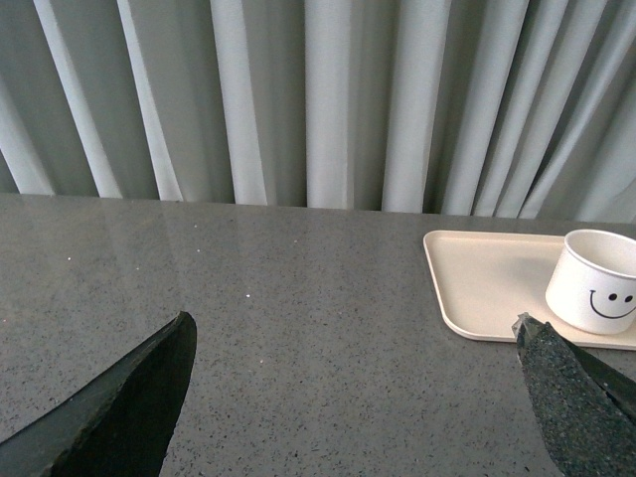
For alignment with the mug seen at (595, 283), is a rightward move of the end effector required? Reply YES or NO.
YES
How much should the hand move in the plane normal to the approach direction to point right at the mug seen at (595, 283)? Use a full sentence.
Aligning the claw with the mug seen at (595, 283) in gripper coordinates takes 0.267m right and 0.158m down.
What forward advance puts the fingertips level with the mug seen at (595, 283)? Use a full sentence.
Along the gripper's pointing direction, the mug seen at (595, 283) lies ahead of the fingertips by 0.238m.
